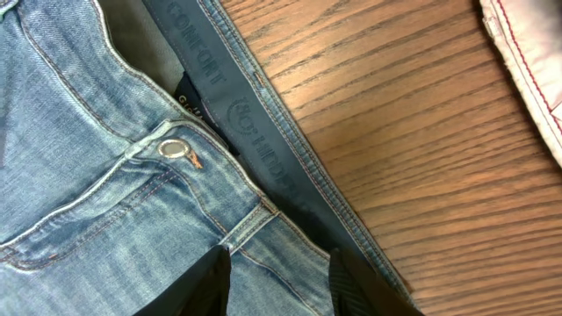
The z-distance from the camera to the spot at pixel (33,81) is sixteen centimetres.
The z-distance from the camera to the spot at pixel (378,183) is seventeen centimetres.
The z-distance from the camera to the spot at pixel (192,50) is seventeen centimetres.
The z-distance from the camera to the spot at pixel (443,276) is eighteen centimetres.
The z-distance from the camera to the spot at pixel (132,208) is eighteen centimetres.
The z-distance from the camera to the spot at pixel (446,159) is sixteen centimetres.
